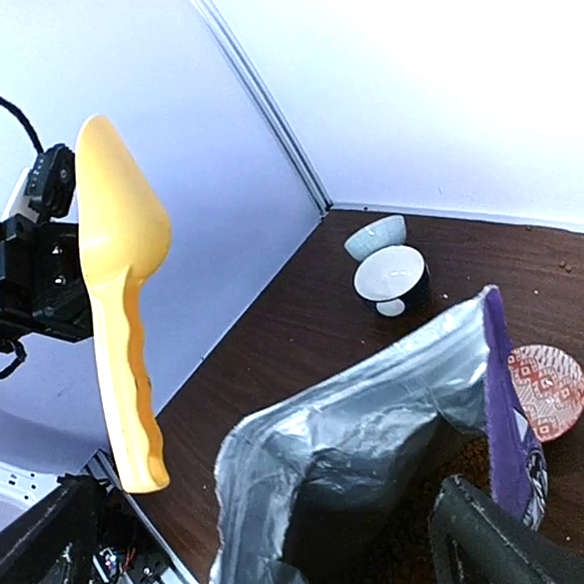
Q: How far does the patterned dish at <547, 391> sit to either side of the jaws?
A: right 32.4 cm
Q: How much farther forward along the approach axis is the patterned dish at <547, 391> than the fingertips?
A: 24.1 cm
